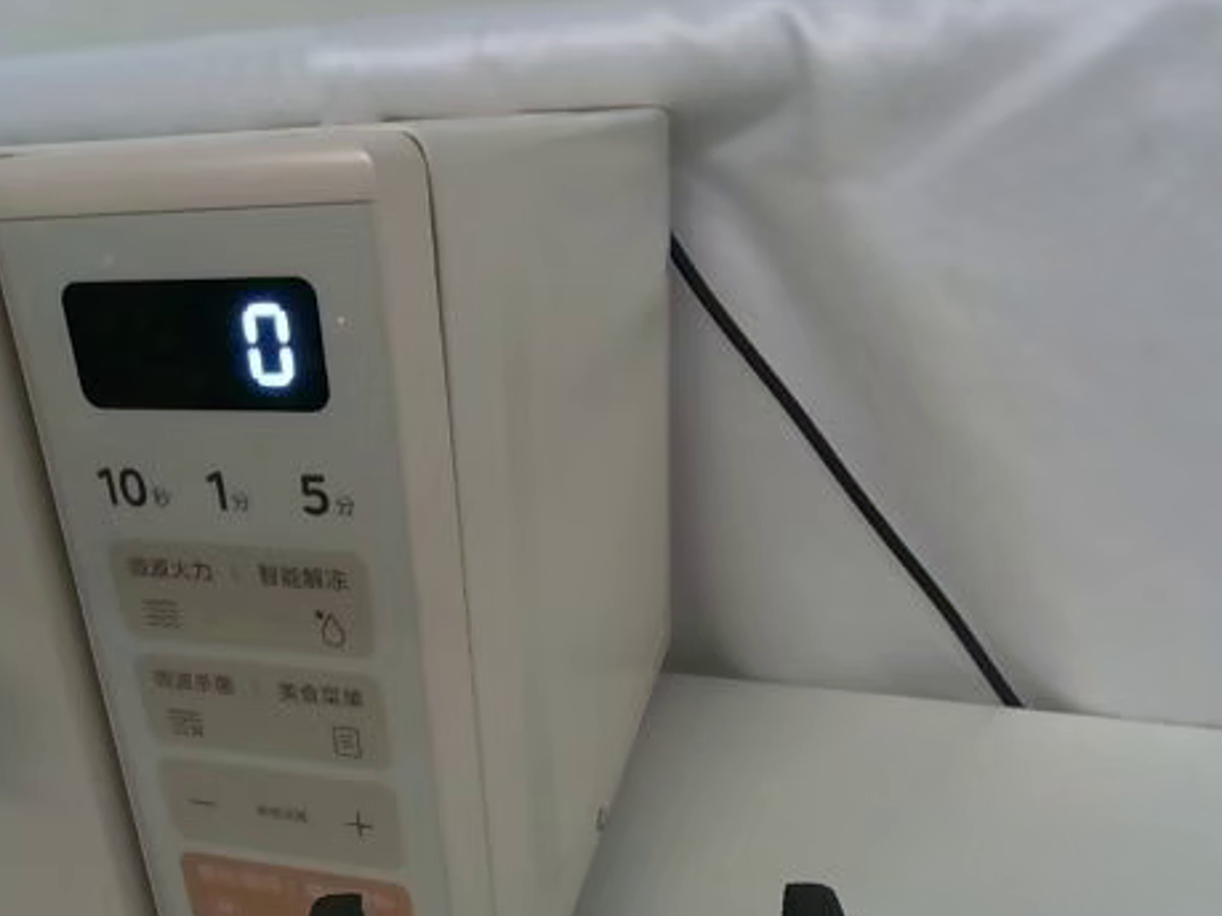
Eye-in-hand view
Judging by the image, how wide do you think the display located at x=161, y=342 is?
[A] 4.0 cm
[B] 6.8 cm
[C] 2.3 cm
[C]
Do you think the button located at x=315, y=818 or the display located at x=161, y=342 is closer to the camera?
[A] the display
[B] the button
[A]
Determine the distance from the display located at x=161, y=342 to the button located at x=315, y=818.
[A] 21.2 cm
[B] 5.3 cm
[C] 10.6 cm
[C]
